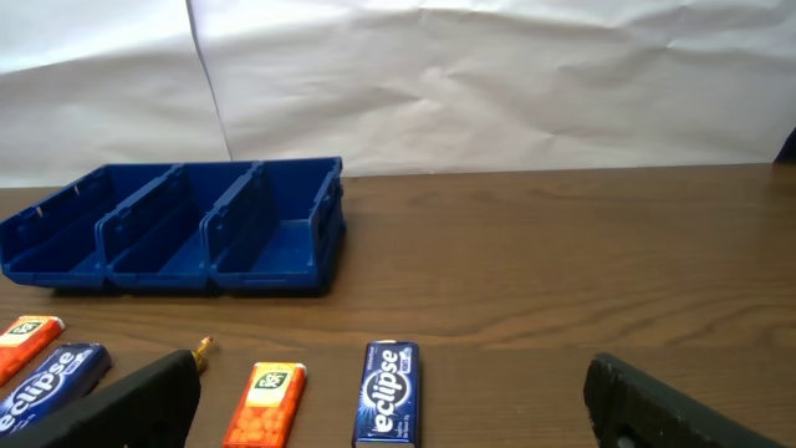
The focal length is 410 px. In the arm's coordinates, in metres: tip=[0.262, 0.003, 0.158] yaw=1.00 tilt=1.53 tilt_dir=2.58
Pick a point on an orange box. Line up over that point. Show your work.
Orange box: at (261, 423)
Where the gripper would land: below the picture
Offset right in the picture ≈ -0.096 m
Offset up in the picture ≈ 0.083 m
Picture right, in the arm's axes = (cos(yaw), sin(yaw)) = (cos(1.00), sin(1.00)) = (0.540, 0.841)
Picture up, in the arm's axes = (-sin(yaw), cos(yaw)) = (-0.841, 0.540)
Move = offset right × picture right + offset up × picture up = -0.096 × (0.540, 0.841) + 0.083 × (-0.841, 0.540) = (-0.122, -0.036) m
Goal = tip + move = (0.262, 0.003) + (-0.122, -0.036) = (0.140, -0.033) m
Distance to move = √((-0.122)² + (-0.036)²) = 0.127 m
Lined up before the move (within 0.02 m)? 0.127 ≥ 0.02, so no
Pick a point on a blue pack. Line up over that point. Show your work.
Blue pack: at (388, 411)
Where the gripper would land: below the picture
Offset right in the picture ≈ -0.015 m
Offset up in the picture ≈ 0.085 m
Picture right, in the arm's axes = (cos(yaw), sin(yaw)) = (cos(1.00), sin(1.00)) = (0.540, 0.841)
Picture up, in the arm's axes = (-sin(yaw), cos(yaw)) = (-0.841, 0.540)
Move = offset right × picture right + offset up × picture up = -0.015 × (0.540, 0.841) + 0.085 × (-0.841, 0.540) = (-0.080, 0.033) m
Goal = tip + move = (0.262, 0.003) + (-0.080, 0.033) = (0.182, 0.036) m
Distance to move = √((-0.080)² + 0.033²) = 0.087 m
Lined up before the move (within 0.02 m)? 0.087 ≥ 0.02, so no
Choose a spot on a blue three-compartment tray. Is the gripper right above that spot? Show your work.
Blue three-compartment tray: at (230, 225)
Where the gripper would land: below the picture
Offset right in the picture ≈ -0.171 m
Offset up in the picture ≈ 0.260 m
Picture right, in the arm's axes = (cos(yaw), sin(yaw)) = (cos(1.00), sin(1.00)) = (0.540, 0.841)
Picture up, in the arm's axes = (-sin(yaw), cos(yaw)) = (-0.841, 0.540)
Move = offset right × picture right + offset up × picture up = -0.171 × (0.540, 0.841) + 0.260 × (-0.841, 0.540) = (-0.311, -0.003) m
Goal = tip + move = (0.262, 0.003) + (-0.311, -0.003) = (-0.049, 0.000) m
Distance to move = √((-0.311)² + (-0.003)²) = 0.311 m
Lined up (within 0.02 m)? 0.311 ≥ 0.02, so no
